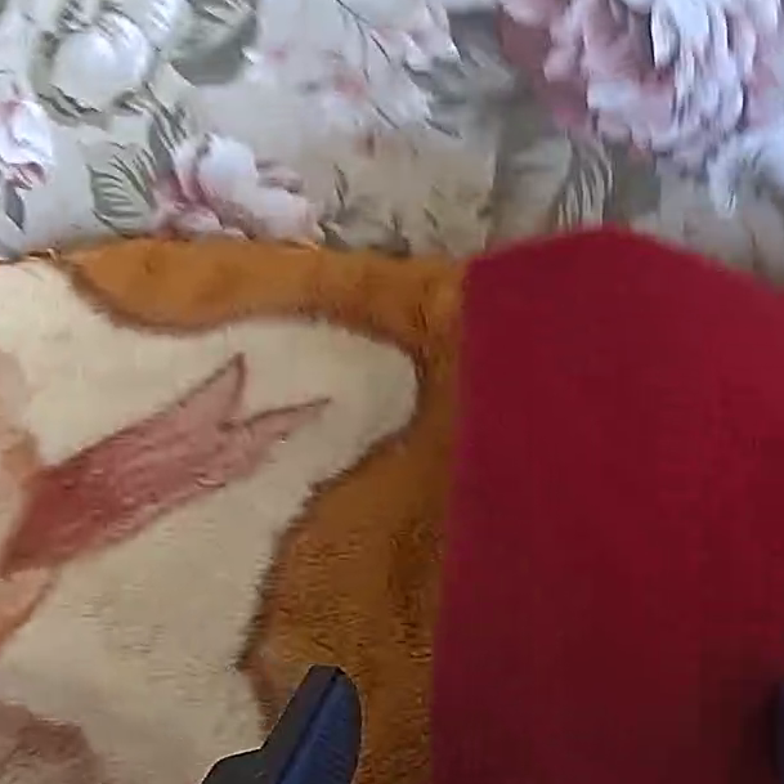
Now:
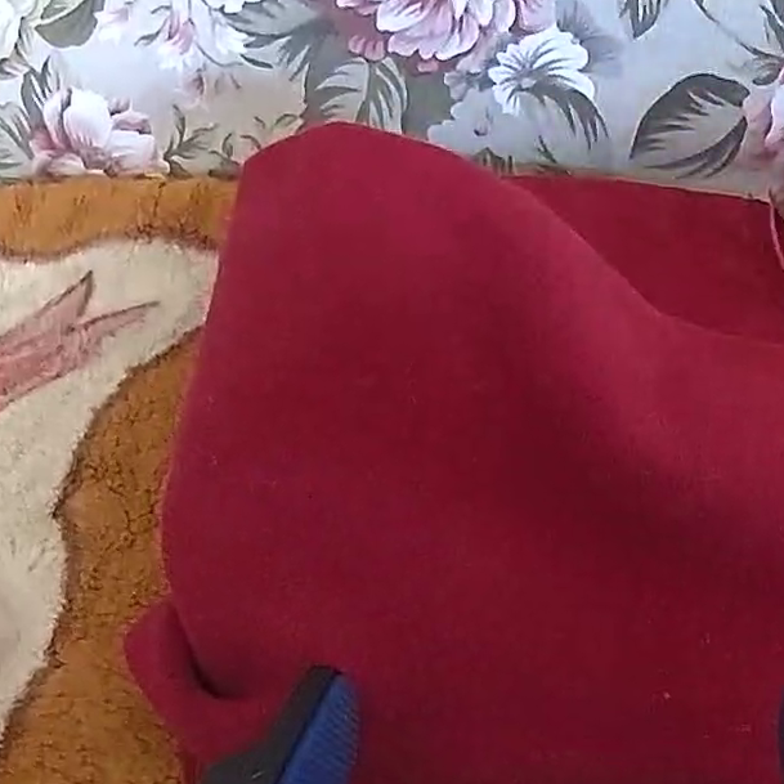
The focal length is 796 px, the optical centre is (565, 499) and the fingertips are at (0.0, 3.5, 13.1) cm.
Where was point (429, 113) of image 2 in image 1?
[633, 204]
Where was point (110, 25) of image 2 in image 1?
[262, 65]
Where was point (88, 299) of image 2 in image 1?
[242, 387]
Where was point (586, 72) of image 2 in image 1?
out of view
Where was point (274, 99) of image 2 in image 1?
[458, 171]
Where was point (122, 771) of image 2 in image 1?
out of view
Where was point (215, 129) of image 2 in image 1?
[382, 197]
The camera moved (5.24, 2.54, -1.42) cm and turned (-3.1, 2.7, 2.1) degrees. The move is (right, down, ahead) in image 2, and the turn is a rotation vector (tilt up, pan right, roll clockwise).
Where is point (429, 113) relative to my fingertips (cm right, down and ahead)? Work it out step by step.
Match in image 1: (633, 204)
Lens distortion: too large to triangulate
Estimated depth ≈ 23.8 cm
Right of the camera ≈ -4.5 cm
Down from the camera ≈ -12.7 cm
Offset = (right, down, depth) - fingertips = (-4.5, -12.7, 23.8) - (0.0, 3.5, 13.1) = (-4.5, -16.2, 10.7) cm
Between the fingers? no
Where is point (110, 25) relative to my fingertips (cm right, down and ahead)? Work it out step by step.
Match in image 1: (262, 65)
Lens distortion: too large to triangulate
Estimated depth ≈ 20.9 cm
Right of the camera ≈ -16.0 cm
Down from the camera ≈ -16.7 cm
Offset = (right, down, depth) - fingertips = (-16.0, -16.7, 20.9) - (0.0, 3.5, 13.1) = (-16.0, -20.2, 7.8) cm
Between the fingers? no
